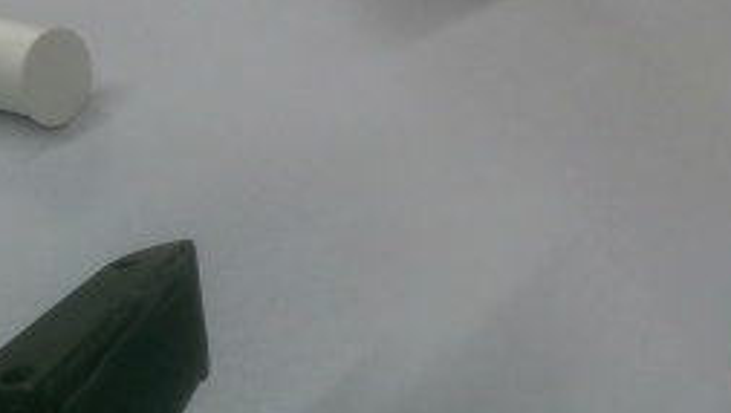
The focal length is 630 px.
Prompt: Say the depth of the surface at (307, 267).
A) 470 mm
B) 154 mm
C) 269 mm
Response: B) 154 mm

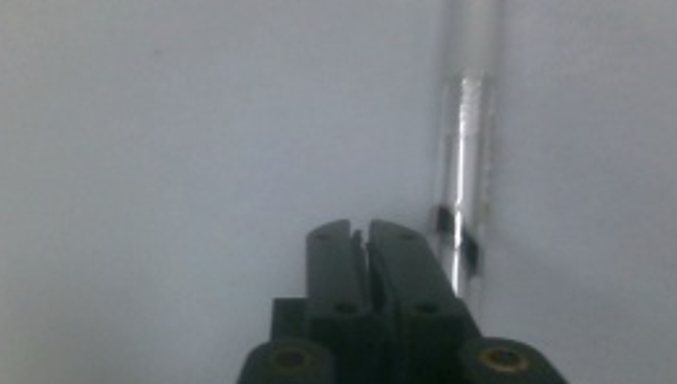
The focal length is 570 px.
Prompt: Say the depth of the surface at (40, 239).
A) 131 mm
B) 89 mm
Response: A) 131 mm

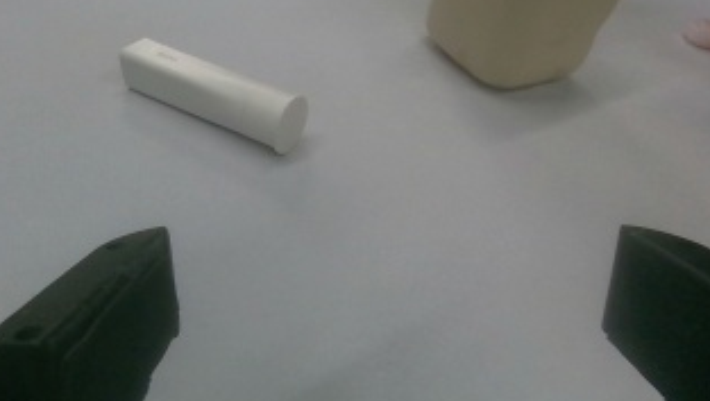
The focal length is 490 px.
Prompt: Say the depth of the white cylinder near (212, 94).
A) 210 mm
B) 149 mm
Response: A) 210 mm

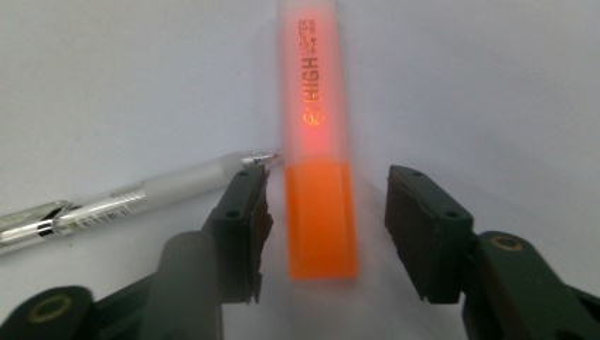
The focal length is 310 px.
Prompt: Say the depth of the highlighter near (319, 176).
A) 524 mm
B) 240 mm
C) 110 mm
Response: C) 110 mm

